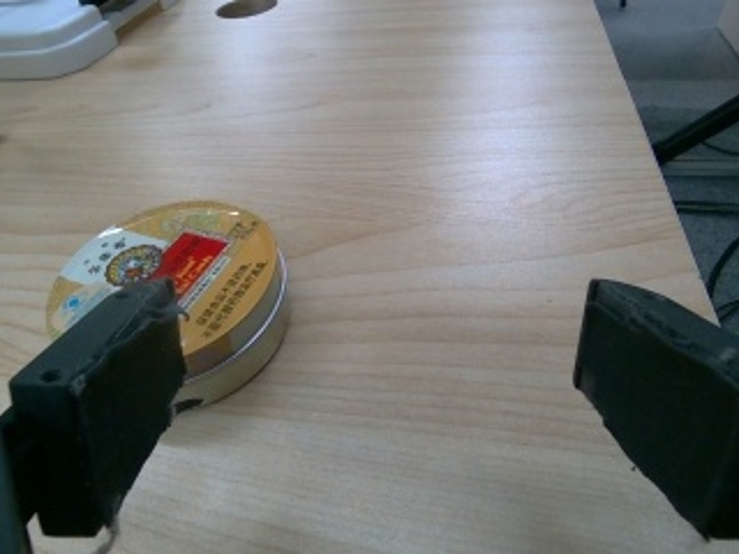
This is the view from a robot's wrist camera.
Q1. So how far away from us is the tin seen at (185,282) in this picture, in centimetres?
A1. 14.1 cm, roughly.

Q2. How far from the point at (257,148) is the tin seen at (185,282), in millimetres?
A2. Straight line: 112 mm.

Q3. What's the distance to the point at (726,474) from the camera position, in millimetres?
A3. Its depth is about 66 mm.

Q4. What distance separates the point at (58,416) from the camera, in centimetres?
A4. Roughly 6.0 cm.

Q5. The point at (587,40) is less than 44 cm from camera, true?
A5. yes

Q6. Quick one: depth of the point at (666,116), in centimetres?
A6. It's 138.0 cm away.

